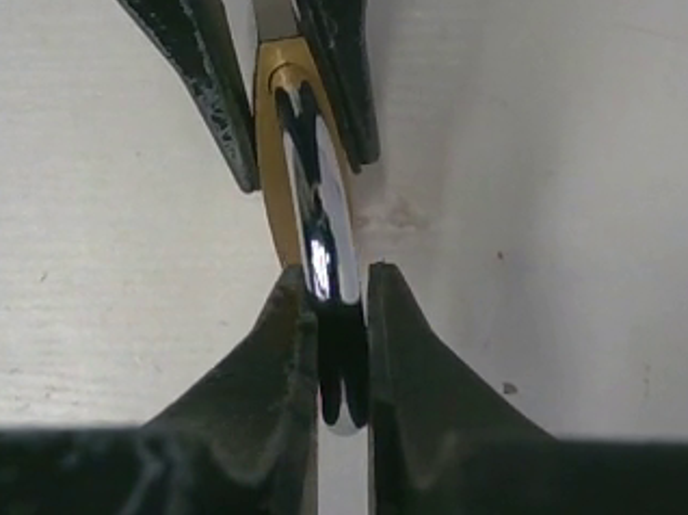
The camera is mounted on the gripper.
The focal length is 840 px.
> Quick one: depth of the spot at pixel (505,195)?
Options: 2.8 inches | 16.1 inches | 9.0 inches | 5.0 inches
9.0 inches
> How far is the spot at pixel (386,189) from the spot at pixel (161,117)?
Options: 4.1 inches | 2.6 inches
2.6 inches
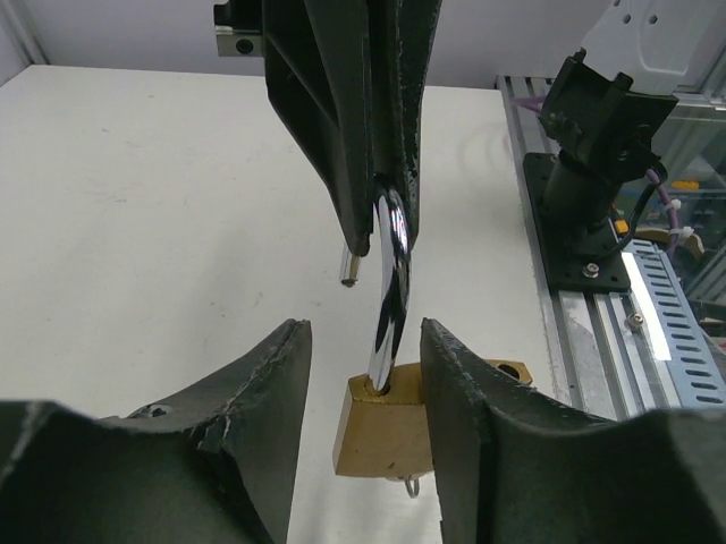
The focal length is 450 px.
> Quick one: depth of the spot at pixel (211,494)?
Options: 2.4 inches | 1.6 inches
2.4 inches
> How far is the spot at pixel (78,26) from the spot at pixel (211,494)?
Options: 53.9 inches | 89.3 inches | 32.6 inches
32.6 inches
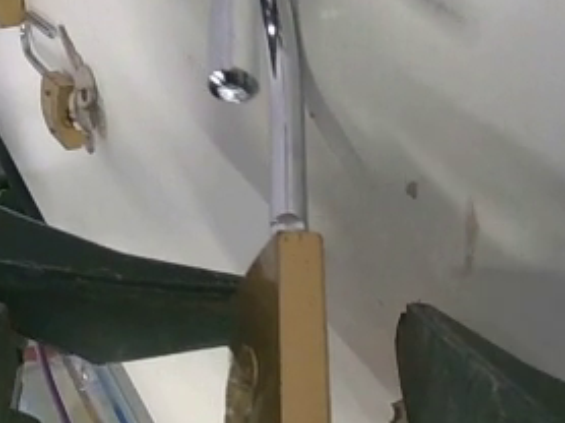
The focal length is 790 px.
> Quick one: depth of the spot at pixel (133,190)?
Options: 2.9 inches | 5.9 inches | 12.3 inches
12.3 inches
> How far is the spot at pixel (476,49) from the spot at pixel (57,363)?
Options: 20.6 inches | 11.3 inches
20.6 inches
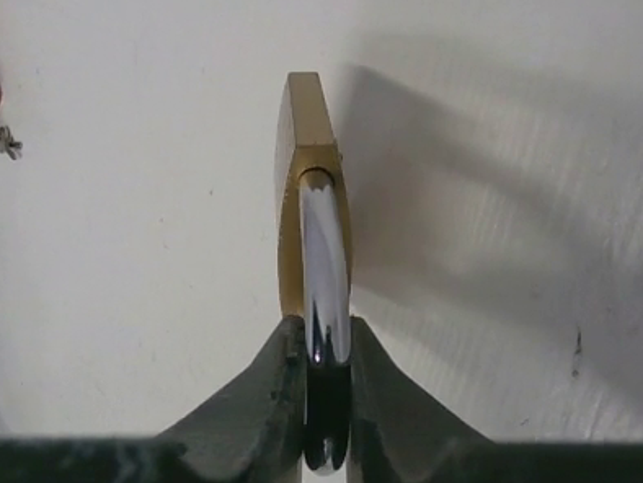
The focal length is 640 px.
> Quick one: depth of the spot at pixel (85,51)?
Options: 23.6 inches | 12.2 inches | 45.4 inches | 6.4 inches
12.2 inches
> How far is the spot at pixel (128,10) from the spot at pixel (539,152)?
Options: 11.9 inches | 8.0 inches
8.0 inches
